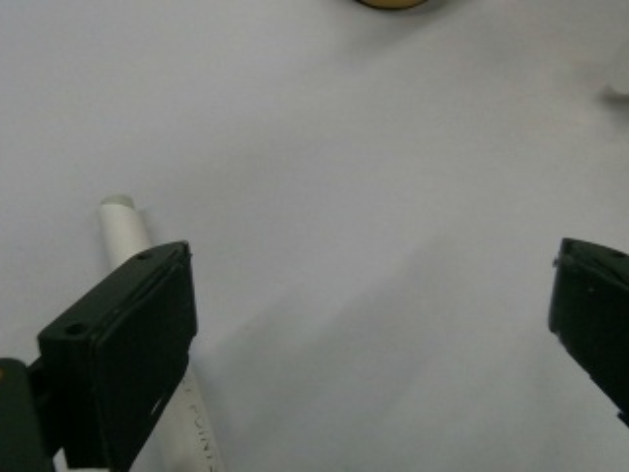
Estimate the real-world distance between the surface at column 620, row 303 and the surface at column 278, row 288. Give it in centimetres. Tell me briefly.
Estimated: 9.1 centimeters.
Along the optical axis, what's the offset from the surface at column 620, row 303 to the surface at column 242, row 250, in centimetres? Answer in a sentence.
The surface at column 242, row 250 is farther by 7.0 centimeters.
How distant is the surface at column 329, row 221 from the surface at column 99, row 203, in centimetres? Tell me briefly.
Estimated: 8.0 centimeters.
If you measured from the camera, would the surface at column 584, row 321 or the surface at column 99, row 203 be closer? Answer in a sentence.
The surface at column 584, row 321 is closer.
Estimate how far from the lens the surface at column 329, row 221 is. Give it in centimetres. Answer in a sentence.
It's 15.0 centimeters away.
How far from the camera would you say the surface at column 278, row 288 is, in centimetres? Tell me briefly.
13.6 centimeters from the camera.
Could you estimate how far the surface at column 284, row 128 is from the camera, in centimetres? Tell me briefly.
Estimated at 17.2 centimeters.
